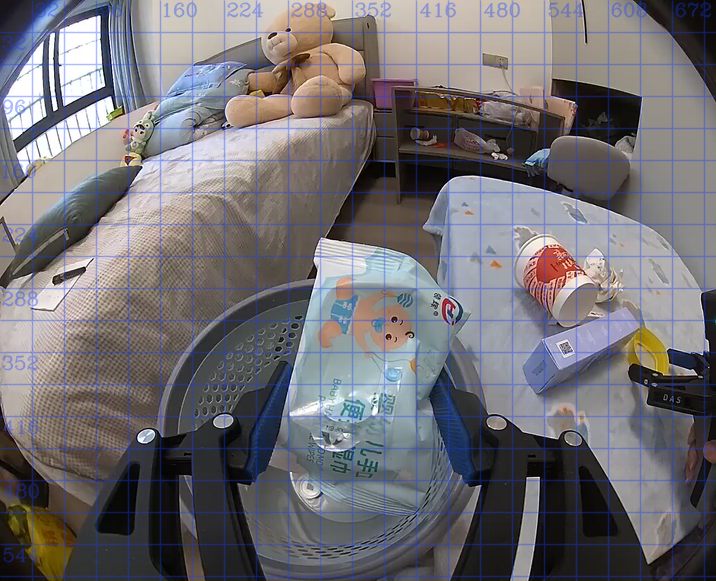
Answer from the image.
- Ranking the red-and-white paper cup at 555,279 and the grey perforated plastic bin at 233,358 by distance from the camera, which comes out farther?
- Seen from the camera, of the red-and-white paper cup at 555,279 and the grey perforated plastic bin at 233,358 the further one is the grey perforated plastic bin.
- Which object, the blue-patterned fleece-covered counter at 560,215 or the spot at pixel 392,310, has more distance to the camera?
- Of the blue-patterned fleece-covered counter at 560,215 and the spot at pixel 392,310, the more remote from the camera is the blue-patterned fleece-covered counter at 560,215.
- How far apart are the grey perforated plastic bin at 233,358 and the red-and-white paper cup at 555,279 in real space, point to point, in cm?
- Measured in 3D, the distance from the grey perforated plastic bin at 233,358 to the red-and-white paper cup at 555,279 is 32.8 cm.
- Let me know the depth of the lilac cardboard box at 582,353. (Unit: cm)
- The distance from the camera to the lilac cardboard box at 582,353 is 16.9 cm.
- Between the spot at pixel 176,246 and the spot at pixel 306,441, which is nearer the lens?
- Between the spot at pixel 306,441 and the spot at pixel 176,246, the lens is nearest to the spot at pixel 306,441.
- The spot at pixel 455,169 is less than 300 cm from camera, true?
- yes
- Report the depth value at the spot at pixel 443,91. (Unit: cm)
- The spot at pixel 443,91 has a depth from the camera of 87.5 cm.
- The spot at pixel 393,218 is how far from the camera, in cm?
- From the look of it, the spot at pixel 393,218 is 122.2 cm from the camera.
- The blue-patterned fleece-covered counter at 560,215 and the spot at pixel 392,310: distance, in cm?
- Going straight from the blue-patterned fleece-covered counter at 560,215 to the spot at pixel 392,310 covers 51.2 cm.
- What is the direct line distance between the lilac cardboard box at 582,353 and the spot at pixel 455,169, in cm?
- The Euclidean distance from the lilac cardboard box at 582,353 to the spot at pixel 455,169 measures 154.5 cm.
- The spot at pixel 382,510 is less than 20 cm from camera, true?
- yes
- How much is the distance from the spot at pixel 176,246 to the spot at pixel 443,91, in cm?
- Taking depth into account, the spot at pixel 176,246 and the spot at pixel 443,91 are 116.7 cm apart.
